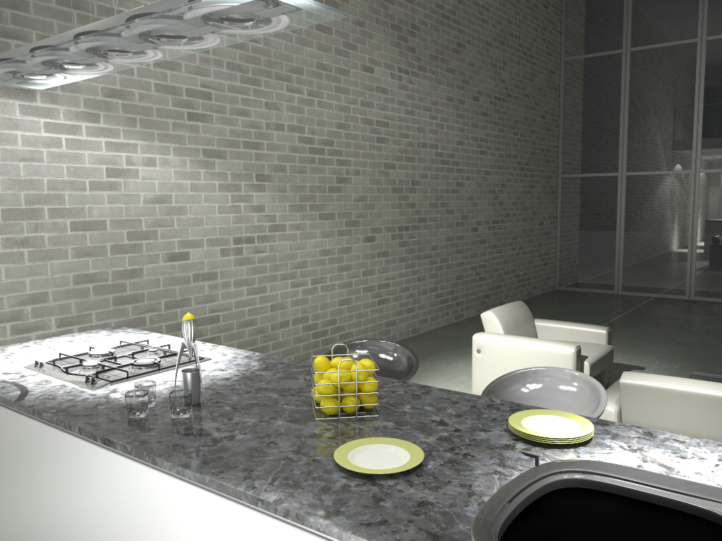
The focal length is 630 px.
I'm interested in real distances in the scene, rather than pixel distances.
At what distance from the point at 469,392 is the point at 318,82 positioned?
3.12 metres

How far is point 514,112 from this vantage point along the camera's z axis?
936 centimetres

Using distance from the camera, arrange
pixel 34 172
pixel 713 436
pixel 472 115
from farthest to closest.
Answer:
1. pixel 472 115
2. pixel 34 172
3. pixel 713 436

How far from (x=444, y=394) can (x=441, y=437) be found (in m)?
0.37

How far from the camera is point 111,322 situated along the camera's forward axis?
14.0ft

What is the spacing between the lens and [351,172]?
631 cm

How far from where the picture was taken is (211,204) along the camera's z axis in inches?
194

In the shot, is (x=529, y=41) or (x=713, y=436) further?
(x=529, y=41)

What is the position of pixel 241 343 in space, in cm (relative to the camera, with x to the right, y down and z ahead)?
(-100, 61, 525)

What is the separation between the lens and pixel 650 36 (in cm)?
986

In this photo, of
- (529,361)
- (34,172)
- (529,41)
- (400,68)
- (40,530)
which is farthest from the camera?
(529,41)

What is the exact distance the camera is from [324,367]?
1867 mm

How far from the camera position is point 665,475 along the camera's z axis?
140cm

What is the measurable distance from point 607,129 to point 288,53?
6807 millimetres

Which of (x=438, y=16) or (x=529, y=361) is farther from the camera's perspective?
(x=438, y=16)

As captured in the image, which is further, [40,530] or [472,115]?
[472,115]

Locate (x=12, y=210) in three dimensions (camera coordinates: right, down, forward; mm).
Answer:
(-2078, -359, 3726)

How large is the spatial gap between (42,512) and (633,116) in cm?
1033

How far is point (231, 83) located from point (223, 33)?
140 inches

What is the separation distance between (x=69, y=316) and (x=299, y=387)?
2572mm

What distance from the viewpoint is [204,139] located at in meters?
4.83

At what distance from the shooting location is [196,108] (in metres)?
4.74

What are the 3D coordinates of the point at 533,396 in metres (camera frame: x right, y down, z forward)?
(0.68, 0.50, 2.47)
